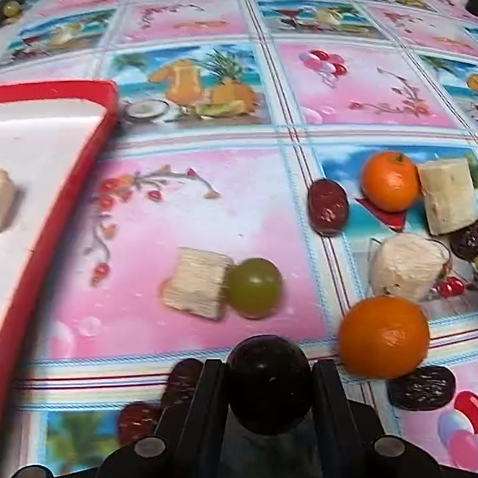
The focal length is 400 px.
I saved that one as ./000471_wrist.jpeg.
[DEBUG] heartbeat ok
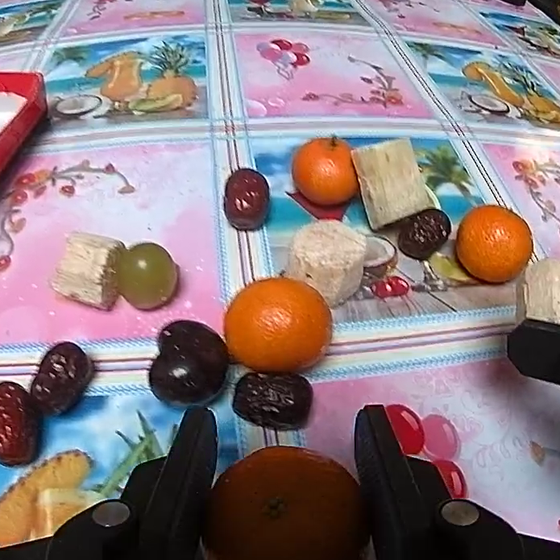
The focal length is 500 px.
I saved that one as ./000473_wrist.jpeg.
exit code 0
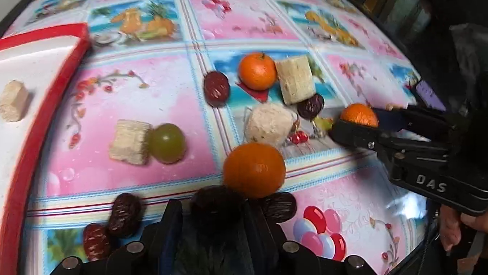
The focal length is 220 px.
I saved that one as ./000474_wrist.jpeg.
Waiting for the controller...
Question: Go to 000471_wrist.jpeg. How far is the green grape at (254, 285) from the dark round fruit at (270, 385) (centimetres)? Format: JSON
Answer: {"value_cm": 5.6}

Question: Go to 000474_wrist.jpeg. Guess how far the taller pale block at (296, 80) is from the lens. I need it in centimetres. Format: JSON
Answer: {"value_cm": 15.9}

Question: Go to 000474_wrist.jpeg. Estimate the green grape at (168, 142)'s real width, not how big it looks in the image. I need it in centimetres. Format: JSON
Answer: {"value_cm": 2.3}

